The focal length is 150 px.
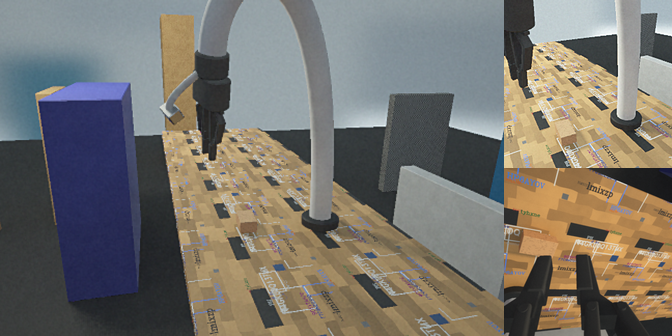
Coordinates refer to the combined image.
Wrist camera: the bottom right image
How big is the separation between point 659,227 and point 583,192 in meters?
0.237

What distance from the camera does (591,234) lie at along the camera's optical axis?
1.112ft

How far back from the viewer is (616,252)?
401 millimetres

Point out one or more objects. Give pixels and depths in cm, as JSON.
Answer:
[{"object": "box", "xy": [537, 244], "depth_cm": 27.4}]

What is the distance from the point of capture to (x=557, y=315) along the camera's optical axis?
1.572ft

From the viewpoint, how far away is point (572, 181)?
25.8cm

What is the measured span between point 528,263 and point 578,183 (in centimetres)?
19.6

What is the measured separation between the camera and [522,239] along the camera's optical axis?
0.848ft

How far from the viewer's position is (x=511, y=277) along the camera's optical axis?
330 millimetres

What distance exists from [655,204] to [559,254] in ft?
0.817

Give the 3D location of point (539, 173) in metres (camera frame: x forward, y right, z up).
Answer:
(0.233, -0.078, 0.126)

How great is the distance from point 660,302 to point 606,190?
58.9 cm

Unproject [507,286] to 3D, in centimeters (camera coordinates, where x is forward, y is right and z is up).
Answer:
(34.1, -19.1, -8.2)

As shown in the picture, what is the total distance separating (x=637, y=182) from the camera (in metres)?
1.130

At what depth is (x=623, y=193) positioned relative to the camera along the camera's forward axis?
1.008ft

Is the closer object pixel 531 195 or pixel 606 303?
pixel 606 303
